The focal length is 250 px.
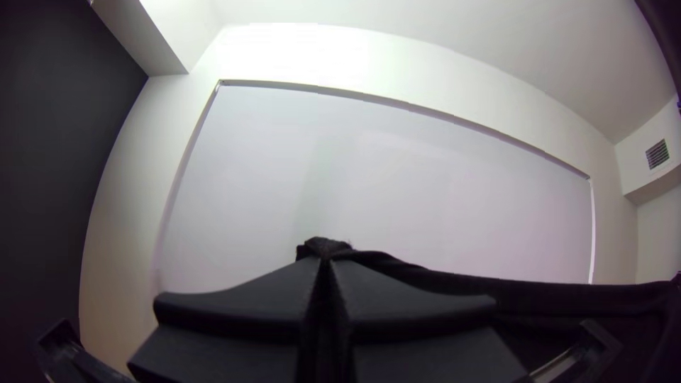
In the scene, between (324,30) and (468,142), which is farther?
(324,30)

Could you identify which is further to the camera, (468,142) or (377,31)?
(377,31)

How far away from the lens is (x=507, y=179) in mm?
708

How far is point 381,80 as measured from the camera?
32.81 inches

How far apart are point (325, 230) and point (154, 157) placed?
0.766 meters

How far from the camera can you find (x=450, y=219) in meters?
0.706

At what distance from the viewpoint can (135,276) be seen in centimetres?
72.5

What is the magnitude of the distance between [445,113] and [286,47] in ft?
2.324

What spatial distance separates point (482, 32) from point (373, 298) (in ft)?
3.967

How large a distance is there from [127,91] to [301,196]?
45.11 inches

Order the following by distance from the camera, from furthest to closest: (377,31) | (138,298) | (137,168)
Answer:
(377,31) > (137,168) > (138,298)

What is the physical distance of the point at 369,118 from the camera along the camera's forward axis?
2.642 feet

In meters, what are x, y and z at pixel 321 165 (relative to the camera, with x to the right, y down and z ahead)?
(-0.006, -0.098, 0.781)

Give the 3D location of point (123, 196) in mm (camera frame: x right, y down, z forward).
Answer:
(-877, 3, 806)

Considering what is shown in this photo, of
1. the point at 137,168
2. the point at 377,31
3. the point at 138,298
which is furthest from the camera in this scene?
the point at 377,31

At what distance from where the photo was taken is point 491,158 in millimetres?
731

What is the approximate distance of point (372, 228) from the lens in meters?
0.725

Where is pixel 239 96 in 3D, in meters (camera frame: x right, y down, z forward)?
(-0.334, -0.395, 0.877)

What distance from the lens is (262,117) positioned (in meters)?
0.842

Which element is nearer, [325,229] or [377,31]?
[325,229]

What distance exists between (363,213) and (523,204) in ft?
2.041

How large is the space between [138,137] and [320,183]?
884mm

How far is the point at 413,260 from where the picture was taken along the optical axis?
2.272 feet
